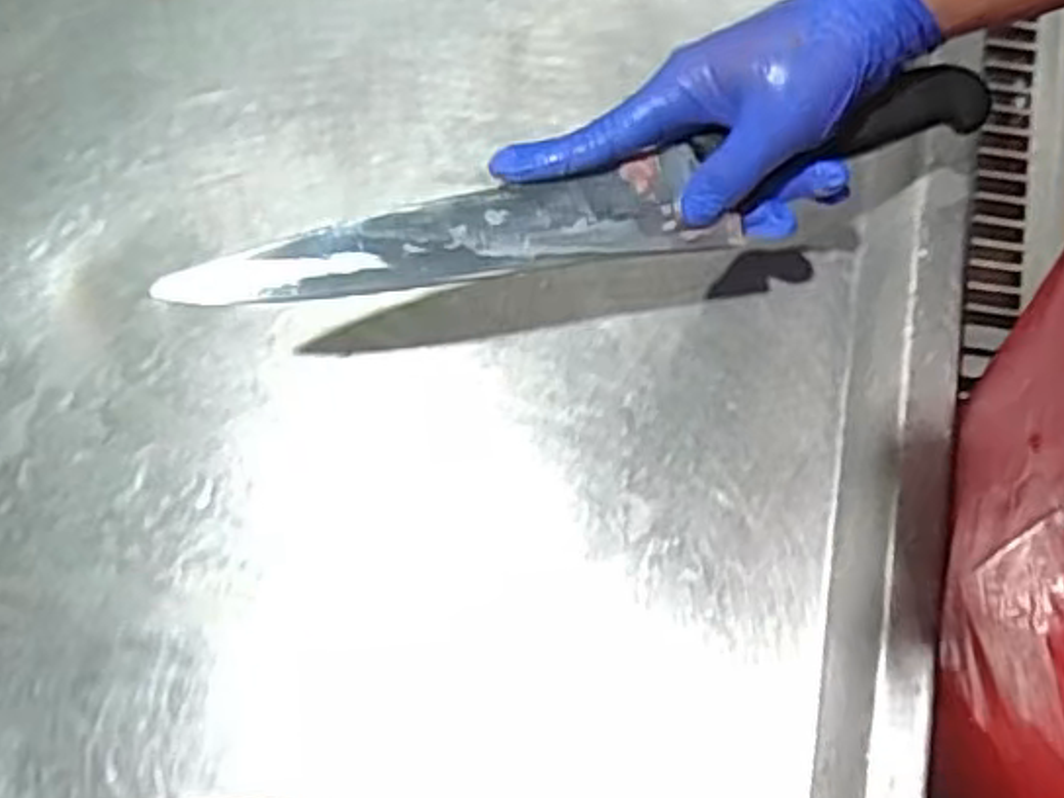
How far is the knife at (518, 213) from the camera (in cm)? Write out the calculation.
Edges: (164, 302), (983, 81)
Real span parallel to the image plane ≈ 36.3 cm
Span in pixels = √((983 - 164)² + (302 - 81)²) = 848 px
Focal length ≈ 1120 px
Distance = focal length · real span / span in pixels = 1120 · 36.3 / 848 = 47.9 cm
